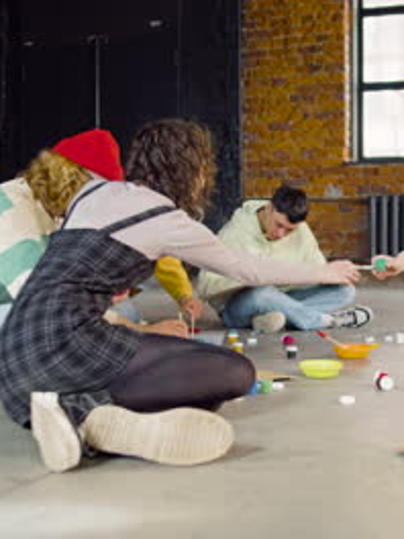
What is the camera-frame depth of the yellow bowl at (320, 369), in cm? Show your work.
Edge pixels: (298, 368), (342, 368)
True span across the line of sight ~ 14.0 cm
Span in the image = 342 - 298 = 44 px
Focal length ~ 860 px
Depth = focal length * true span / span in the image = 860 * 14.0 / 44 = 273.6 cm
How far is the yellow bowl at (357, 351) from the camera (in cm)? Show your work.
Edge pixels: (333, 348), (376, 348)
True span across the line of sight ~ 15.7 cm
Span in the image = 376 - 333 = 43 px
Depth = focal length * true span / span in the image = 860 * 15.7 / 43 = 314.0 cm
